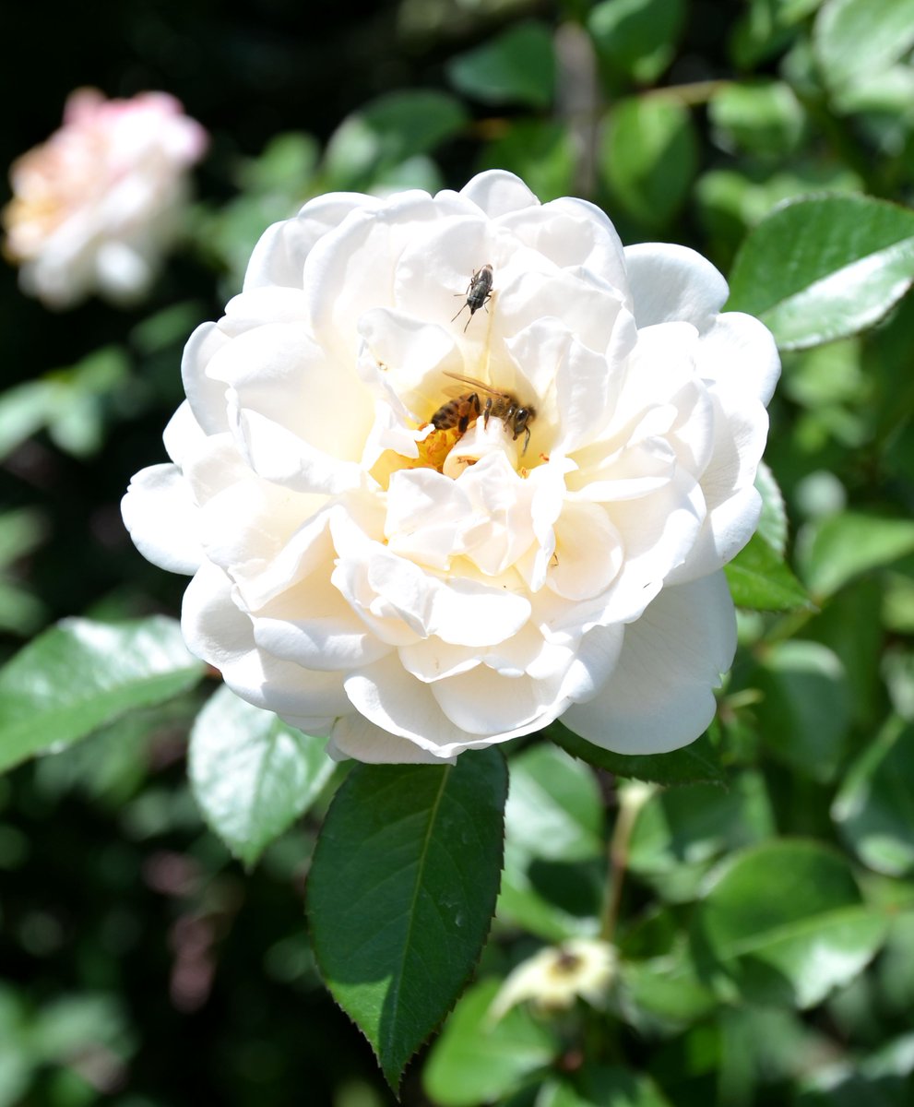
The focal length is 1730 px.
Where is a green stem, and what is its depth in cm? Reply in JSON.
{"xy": [621, 849], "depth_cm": 27.2}
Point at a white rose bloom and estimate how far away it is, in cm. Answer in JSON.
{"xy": [481, 516], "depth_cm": 18.9}
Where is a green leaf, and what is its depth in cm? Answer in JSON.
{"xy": [408, 895], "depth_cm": 19.6}
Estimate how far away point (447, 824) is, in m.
0.200
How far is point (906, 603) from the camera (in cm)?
31.6
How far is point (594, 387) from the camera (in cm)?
18.5
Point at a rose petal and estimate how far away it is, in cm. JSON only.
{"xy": [664, 673], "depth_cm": 18.6}
